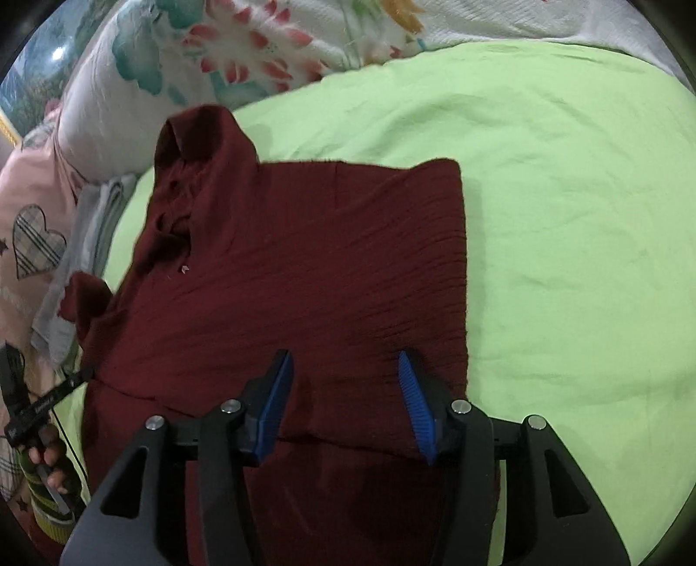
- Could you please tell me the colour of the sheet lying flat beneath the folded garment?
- The sheet is light green.
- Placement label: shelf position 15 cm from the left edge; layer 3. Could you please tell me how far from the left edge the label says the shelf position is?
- 15 cm
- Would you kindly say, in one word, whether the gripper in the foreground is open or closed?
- Open
- How far off is pixel column 466, row 304 from whoever took this picture?
- 0.115 meters.
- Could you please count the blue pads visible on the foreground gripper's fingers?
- Two blue pads
